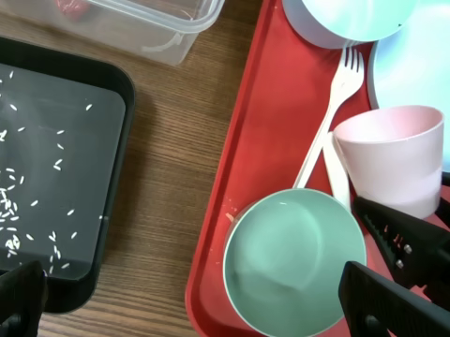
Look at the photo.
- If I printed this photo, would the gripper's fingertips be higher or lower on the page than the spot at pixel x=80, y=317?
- higher
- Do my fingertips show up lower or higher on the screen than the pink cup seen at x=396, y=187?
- lower
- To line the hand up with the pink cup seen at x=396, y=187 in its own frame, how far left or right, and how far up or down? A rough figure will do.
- 16 cm to the right, 4 cm down
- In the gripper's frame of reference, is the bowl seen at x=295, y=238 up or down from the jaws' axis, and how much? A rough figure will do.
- 11 cm down
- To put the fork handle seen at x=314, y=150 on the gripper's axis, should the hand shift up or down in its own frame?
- down
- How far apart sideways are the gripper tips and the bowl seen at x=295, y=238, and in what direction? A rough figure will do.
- 9 cm to the right
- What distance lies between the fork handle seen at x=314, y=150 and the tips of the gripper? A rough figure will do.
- 23 cm
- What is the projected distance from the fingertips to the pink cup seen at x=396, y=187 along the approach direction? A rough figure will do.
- 14 cm
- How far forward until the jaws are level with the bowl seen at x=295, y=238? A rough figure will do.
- 15 cm
